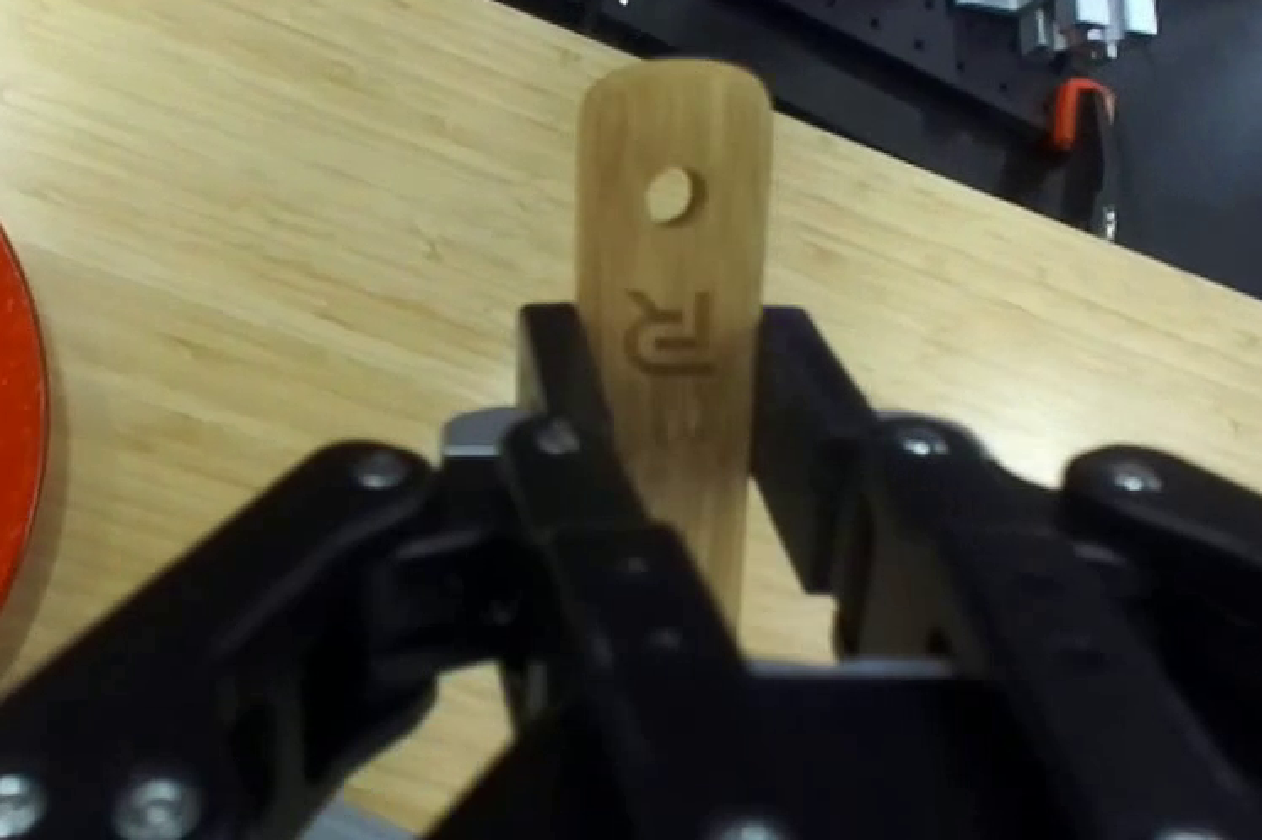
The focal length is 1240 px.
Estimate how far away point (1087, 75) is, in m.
0.656
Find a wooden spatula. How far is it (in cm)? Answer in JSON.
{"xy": [674, 118], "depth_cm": 15.3}
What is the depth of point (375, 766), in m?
0.393
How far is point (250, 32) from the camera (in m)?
0.456
